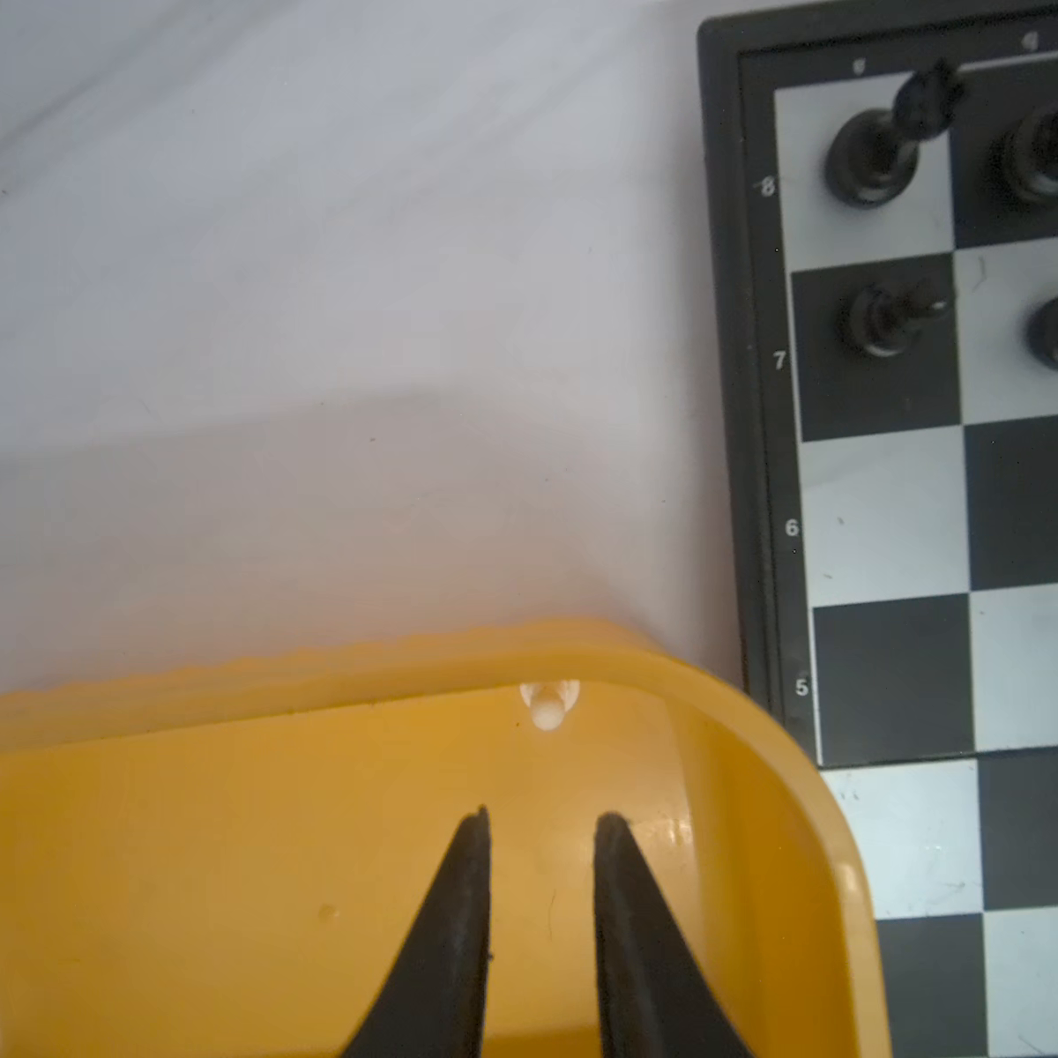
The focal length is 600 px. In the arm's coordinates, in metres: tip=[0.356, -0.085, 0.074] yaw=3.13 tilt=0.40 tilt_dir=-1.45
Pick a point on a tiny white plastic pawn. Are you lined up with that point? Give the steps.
Tiny white plastic pawn: pixel (545, 711)
Spot straight below the gripper: (549, 703)
Offset right in the image ≈ -0.001 m
Offset up in the image ≈ -0.002 m
Image right, in the arm's axes = (cos(yaw), sin(yaw)) = (cos(3.13), sin(3.13)) = (-1.000, 0.012)
Image up, in the arm's axes = (-sin(yaw), cos(yaw)) = (-0.012, -1.000)
Move = offset right * image right + offset up * image up = -0.001 * (-1.000, 0.012) + (-0.002) * (-0.012, -1.000) = (0.001, 0.002) m
Goal = tip + move = (0.356, -0.085) + (0.001, 0.002) = (0.357, -0.083) m
Length of the move = sqrt(0.001^2 + 0.002^2) = 0.002 m
Lined up (within 0.02 m)? 0.002 < 0.02, so yes
